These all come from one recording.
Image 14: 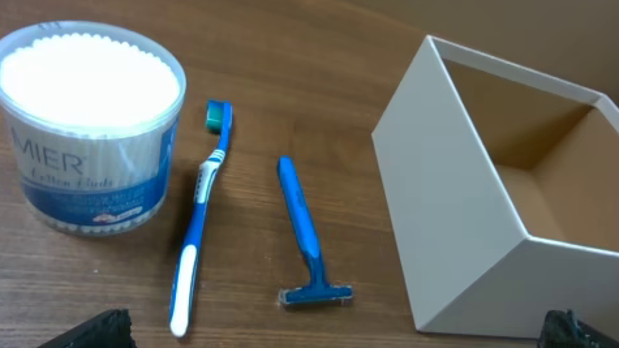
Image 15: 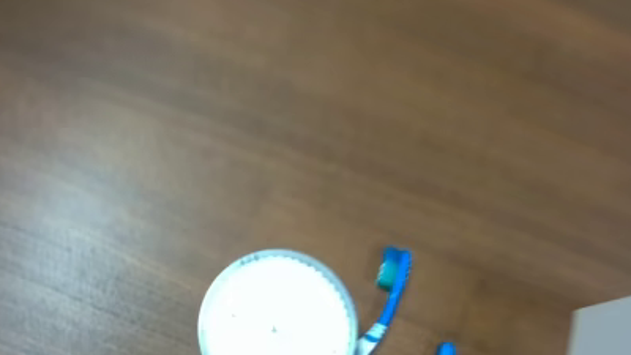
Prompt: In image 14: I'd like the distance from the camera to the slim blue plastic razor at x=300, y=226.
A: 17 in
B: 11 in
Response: B

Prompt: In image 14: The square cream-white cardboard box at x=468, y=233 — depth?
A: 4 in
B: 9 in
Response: B

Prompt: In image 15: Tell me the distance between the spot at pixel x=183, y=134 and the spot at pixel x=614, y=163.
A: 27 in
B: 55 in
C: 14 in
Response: C

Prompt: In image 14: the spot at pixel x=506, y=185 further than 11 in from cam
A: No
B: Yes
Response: B

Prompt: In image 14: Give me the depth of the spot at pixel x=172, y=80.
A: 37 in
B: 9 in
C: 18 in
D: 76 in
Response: B

